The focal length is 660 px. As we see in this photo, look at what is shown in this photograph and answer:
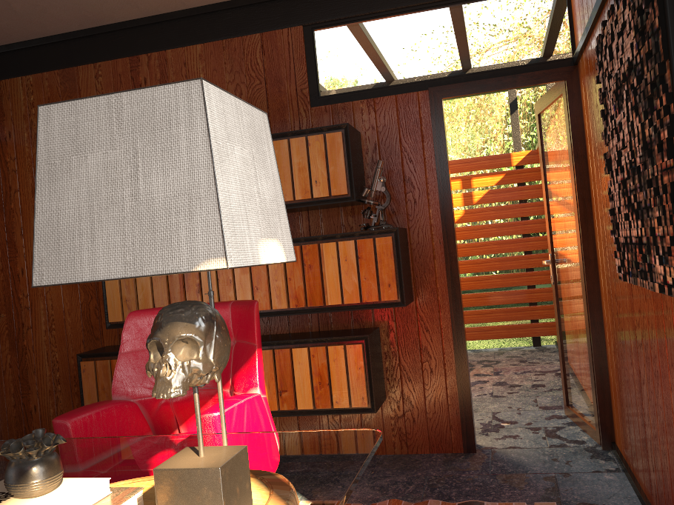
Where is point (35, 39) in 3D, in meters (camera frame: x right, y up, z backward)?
(-1.83, 1.29, -3.99)

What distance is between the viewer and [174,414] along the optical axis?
2.59m

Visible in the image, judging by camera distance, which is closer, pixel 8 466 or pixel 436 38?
pixel 8 466

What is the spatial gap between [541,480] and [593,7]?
2.03 m

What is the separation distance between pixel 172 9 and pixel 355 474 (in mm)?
3157

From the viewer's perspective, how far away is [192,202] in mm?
926

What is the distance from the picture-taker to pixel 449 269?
3.44m

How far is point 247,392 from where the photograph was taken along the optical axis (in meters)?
2.38

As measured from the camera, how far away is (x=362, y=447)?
1564 millimetres

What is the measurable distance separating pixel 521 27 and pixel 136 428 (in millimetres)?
2635

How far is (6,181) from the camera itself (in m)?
4.08

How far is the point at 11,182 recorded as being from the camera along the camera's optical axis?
4.07 m

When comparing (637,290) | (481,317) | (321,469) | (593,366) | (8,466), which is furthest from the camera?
(481,317)

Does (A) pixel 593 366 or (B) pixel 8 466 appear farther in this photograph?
(A) pixel 593 366

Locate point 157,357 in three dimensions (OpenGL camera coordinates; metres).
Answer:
(-0.29, -0.17, -1.08)

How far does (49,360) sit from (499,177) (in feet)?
14.5

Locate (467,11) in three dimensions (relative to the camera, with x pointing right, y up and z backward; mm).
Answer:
(682, 1259, -3419)

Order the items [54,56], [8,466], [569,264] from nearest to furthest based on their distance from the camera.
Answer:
[8,466], [569,264], [54,56]

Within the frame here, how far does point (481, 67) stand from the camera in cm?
341

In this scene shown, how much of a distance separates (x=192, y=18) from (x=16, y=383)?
2.47 metres

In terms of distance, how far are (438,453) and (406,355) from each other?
0.54m

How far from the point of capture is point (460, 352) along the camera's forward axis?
11.3 feet

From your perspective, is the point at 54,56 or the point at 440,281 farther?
the point at 54,56
